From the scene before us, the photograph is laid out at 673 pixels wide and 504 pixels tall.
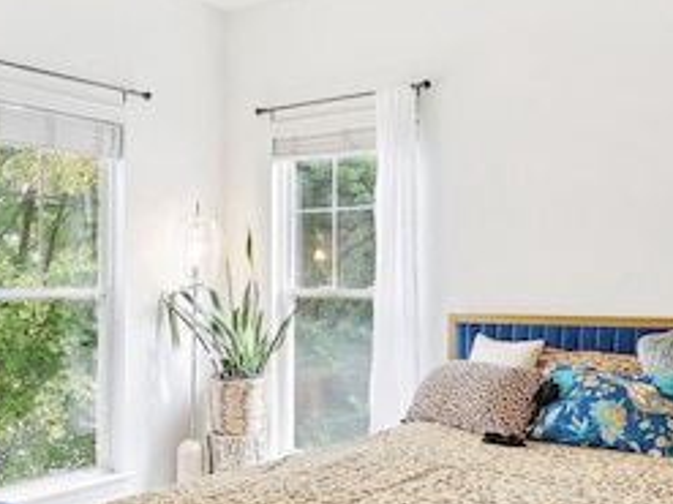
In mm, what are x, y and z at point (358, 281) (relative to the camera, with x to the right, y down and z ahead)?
(109, 163, 4284)

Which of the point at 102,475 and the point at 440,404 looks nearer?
the point at 440,404

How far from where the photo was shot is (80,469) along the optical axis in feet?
13.0

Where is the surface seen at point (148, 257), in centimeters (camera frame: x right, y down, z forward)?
(-99, 3, 421)

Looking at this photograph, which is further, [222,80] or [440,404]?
[222,80]

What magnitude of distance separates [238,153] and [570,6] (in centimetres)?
195

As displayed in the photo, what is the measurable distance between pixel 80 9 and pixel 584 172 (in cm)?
246

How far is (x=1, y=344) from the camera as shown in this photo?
11.8 ft

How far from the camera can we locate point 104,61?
4010 mm

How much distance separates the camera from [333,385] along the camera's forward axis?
171 inches

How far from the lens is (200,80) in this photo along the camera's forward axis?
15.0 ft

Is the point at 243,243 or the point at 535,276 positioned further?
the point at 243,243

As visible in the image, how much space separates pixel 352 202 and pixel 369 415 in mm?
1119

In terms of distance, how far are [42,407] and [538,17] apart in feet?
9.55

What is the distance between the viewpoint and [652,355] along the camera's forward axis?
3109 mm

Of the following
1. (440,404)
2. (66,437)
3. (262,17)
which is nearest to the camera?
(440,404)

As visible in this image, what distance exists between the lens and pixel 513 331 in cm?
370

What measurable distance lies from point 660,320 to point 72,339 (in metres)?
2.68

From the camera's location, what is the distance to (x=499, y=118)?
3828 millimetres

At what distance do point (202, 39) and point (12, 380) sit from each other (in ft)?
7.06

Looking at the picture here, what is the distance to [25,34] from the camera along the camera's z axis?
3643mm

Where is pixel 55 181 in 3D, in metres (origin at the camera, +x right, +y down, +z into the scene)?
(-1.34, -0.33, 3.85)

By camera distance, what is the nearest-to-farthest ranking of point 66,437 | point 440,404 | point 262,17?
point 440,404 → point 66,437 → point 262,17
